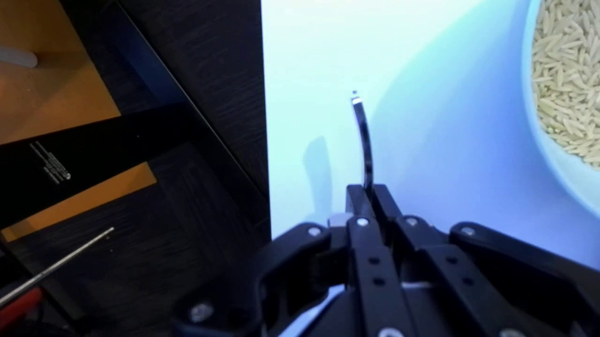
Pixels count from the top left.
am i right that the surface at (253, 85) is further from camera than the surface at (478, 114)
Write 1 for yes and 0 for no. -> 1
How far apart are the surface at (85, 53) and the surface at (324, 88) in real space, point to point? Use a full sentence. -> Measured point to point, the surface at (85, 53) and the surface at (324, 88) are 96.0 centimeters apart.
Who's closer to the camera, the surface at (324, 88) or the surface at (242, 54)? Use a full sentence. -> For the surface at (324, 88) versus the surface at (242, 54), closer to the camera is the surface at (324, 88).
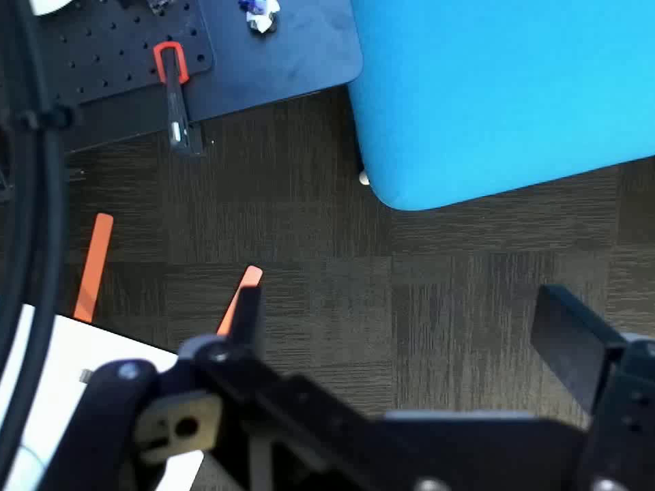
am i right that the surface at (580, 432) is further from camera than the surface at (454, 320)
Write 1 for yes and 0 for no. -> 0
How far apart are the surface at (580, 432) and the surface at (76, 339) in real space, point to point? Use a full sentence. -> Measured point to point, the surface at (580, 432) and the surface at (76, 339) are 72.0 centimeters apart.
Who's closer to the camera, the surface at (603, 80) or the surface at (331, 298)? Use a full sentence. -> For the surface at (603, 80) versus the surface at (331, 298), closer to the camera is the surface at (603, 80).
